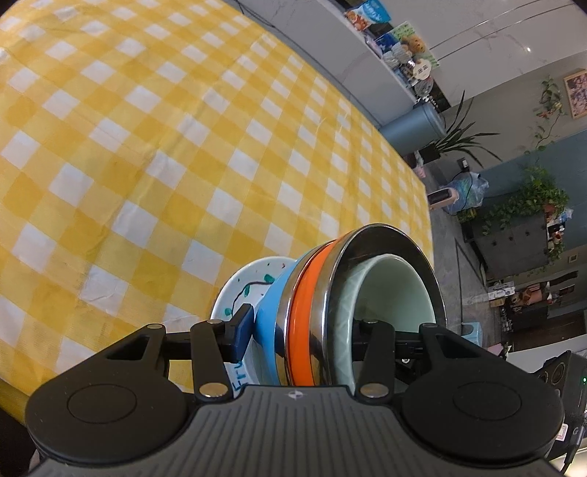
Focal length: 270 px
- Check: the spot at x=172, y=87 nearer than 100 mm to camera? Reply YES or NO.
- NO
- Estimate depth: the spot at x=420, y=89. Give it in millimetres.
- The spot at x=420, y=89 sits about 1477 mm away.
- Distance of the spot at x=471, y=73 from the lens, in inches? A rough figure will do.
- Looks like 52 in.
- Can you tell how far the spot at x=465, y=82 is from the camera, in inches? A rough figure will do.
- I'd estimate 54 in.
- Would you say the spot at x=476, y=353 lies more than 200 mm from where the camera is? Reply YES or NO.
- NO
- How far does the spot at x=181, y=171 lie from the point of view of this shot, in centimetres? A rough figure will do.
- It's about 21 cm away.
